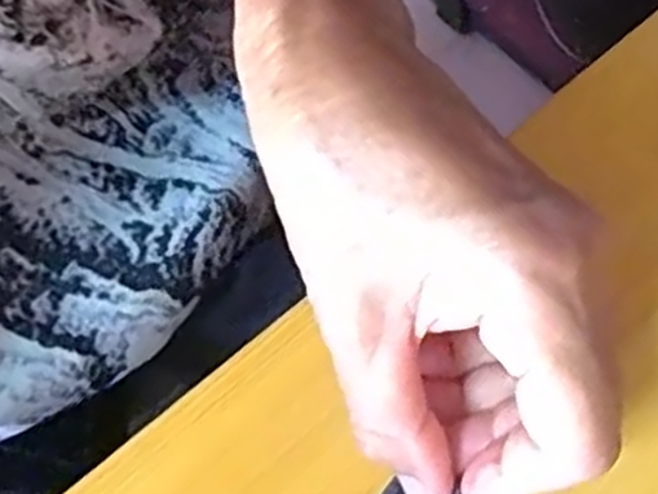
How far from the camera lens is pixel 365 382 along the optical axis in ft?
0.67

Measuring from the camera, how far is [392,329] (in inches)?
7.87

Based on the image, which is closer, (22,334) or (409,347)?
(409,347)

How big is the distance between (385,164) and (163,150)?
0.14m

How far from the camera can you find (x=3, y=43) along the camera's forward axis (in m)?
0.22

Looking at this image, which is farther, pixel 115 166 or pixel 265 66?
pixel 115 166

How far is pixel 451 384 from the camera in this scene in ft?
0.77

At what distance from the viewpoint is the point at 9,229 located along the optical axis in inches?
11.08

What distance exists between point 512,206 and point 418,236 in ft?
0.07

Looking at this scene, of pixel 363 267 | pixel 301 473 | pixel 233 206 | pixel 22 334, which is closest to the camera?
pixel 363 267

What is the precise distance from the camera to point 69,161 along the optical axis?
0.983ft

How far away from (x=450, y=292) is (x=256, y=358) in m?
0.09

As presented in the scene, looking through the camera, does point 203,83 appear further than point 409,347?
Yes

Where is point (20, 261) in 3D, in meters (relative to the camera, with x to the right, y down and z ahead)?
(-0.090, 0.004, 0.282)

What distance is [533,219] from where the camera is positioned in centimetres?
18.1

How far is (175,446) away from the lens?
0.26 metres

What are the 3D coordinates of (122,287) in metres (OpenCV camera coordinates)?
(-0.064, 0.012, 0.295)

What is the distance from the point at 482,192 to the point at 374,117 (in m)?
0.03

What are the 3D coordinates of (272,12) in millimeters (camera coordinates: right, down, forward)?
(-13, -56, 208)

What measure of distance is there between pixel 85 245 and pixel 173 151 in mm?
44

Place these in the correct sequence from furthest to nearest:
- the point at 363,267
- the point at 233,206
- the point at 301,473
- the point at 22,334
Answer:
the point at 233,206 > the point at 22,334 > the point at 301,473 > the point at 363,267

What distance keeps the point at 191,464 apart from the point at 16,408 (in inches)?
2.28

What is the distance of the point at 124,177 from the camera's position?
30.5cm
